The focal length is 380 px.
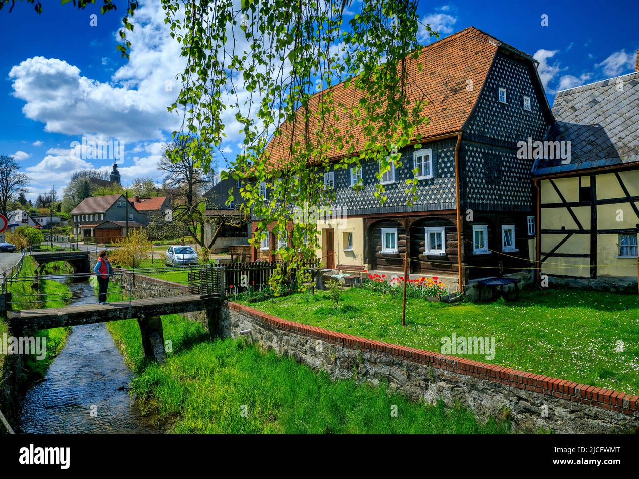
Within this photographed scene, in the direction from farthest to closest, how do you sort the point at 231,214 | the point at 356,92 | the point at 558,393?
the point at 231,214 → the point at 356,92 → the point at 558,393

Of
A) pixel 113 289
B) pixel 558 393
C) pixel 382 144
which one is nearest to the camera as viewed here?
pixel 382 144

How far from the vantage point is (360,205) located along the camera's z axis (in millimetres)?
18452

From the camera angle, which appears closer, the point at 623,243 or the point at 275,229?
the point at 275,229

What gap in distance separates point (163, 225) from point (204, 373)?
82.9 ft

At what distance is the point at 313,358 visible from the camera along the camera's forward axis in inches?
395

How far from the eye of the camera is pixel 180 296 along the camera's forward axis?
1539 cm

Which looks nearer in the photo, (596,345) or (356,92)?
(596,345)

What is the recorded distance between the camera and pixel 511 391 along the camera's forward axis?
633 centimetres

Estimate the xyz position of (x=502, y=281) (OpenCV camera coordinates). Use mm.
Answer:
(6778, 1567, 14082)

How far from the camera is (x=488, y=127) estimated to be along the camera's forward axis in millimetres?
15575

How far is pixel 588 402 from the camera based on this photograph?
553cm

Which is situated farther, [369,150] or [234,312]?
[234,312]

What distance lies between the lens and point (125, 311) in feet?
43.9

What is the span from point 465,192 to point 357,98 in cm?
864

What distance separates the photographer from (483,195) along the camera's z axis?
15.4m

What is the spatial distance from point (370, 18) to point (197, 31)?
6.51 feet

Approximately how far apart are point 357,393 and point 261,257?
18248 millimetres

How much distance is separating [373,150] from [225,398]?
7703mm

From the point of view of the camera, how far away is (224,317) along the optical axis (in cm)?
1487

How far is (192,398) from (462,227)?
10909 mm

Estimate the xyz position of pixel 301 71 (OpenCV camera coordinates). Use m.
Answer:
(-0.20, -1.81, 4.11)

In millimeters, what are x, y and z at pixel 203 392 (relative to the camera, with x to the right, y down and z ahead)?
(-3085, 4066, 10149)
